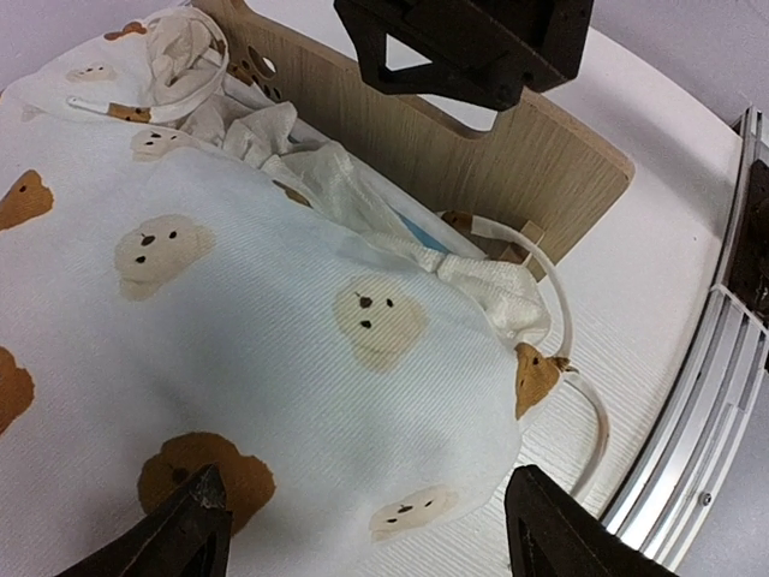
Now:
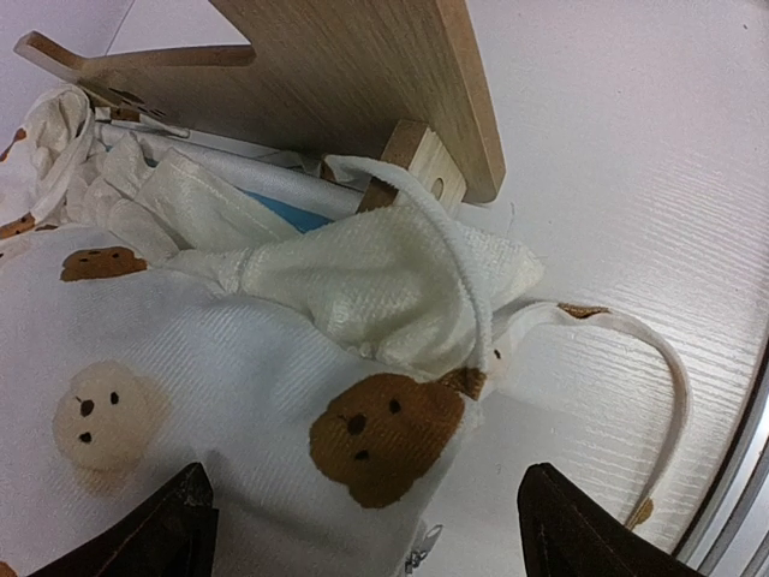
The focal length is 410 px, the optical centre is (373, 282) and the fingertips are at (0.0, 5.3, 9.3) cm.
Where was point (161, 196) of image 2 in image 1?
[312, 173]
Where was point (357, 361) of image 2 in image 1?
[507, 337]
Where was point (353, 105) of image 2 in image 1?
[506, 198]
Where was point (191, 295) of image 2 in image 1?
[404, 262]
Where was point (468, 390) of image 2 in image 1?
[559, 366]
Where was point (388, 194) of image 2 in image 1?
[519, 257]
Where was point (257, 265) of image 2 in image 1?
[451, 265]
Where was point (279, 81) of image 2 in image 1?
[470, 157]
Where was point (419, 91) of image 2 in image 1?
[561, 217]
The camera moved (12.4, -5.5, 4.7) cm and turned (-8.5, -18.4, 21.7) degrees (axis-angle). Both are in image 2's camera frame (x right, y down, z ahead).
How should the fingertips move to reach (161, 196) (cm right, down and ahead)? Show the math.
Match in image 1: (312, 173)
Lens distortion: too large to triangulate
Estimated depth ~ 19.6 cm
Right of the camera ~ -11.3 cm
Down from the camera ~ -4.6 cm
Offset = (right, down, depth) - fingertips = (-11.3, -4.6, 19.6) - (0.0, 5.3, 9.3) = (-11.3, -9.9, 10.3) cm
Is that point where the fingertips would close? no
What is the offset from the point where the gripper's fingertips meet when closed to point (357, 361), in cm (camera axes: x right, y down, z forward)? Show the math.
Match in image 1: (507, 337)
Lens distortion: small
Without the rotation = (507, 337) rotated by (8.5, 18.4, -21.7) degrees = (675, 190)
Shift in x = 675 - 357 = 318 px
Pixels from centre = 675 - 373 = 302 px
Depth = (focal length * move right - pixels from centre * move ahead) / shift = (410 * 12.4 - 302 * 4.7) / 318 = (5084 - 1419.4) / 318 = 3664.6 / 318 = 11.5 cm
Right of the camera = (x - centre x) * depth / focal length = (357 - 373) * 11.5 / 410 = -0.4 cm
Down from the camera = (y - centre y) * depth / focal length = (361 - 282) * 11.5 / 410 = 2.2 cm
Offset = (right, down, depth) - fingertips = (-0.4, 2.2, 11.5) - (0.0, 5.3, 9.3) = (-0.4, -3.1, 2.2) cm
Is that point where the fingertips would close? no
